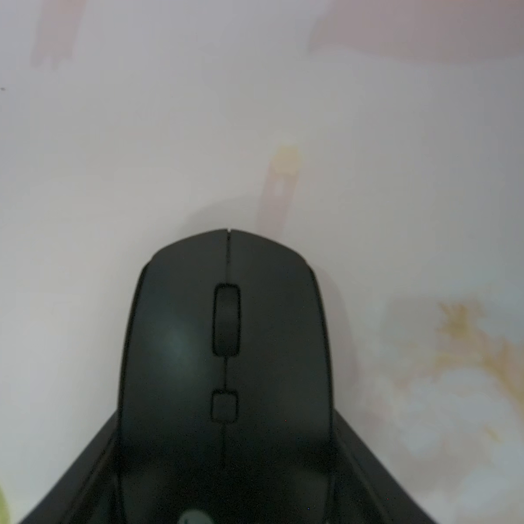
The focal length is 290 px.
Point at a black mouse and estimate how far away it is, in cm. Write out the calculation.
Location: (227, 448)
Edge pixels: (121, 376), (331, 376)
Size in pixels = 331 - 121 = 210 px
Real size ≈ 5.7 cm
Distance = focal length × real size / size in pixels = 290 × 5.7 / 210 = 7.9 cm
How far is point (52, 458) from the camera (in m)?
0.107
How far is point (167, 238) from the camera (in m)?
0.108
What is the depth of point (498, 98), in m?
0.106
